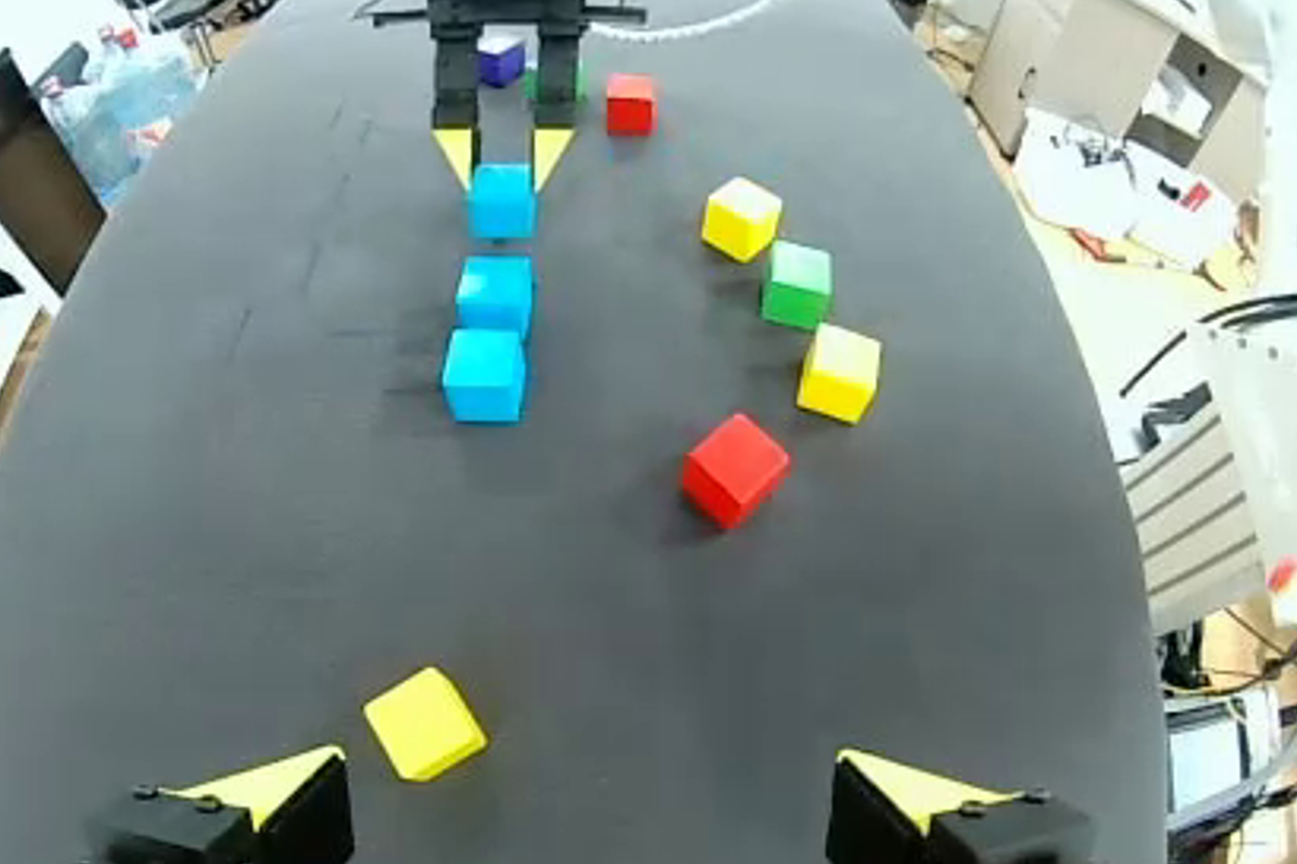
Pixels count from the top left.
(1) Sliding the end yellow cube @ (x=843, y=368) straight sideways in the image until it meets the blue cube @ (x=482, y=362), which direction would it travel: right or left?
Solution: left
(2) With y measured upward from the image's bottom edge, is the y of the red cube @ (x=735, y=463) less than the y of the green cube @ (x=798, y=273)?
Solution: yes
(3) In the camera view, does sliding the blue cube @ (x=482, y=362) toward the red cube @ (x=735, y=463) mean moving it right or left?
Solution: right
